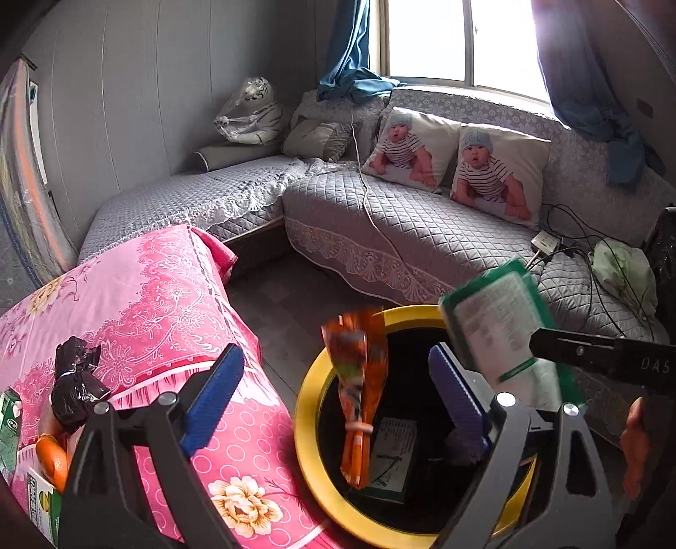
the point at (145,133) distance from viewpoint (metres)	1.18
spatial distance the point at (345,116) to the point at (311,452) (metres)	1.63
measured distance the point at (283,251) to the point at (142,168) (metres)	1.23
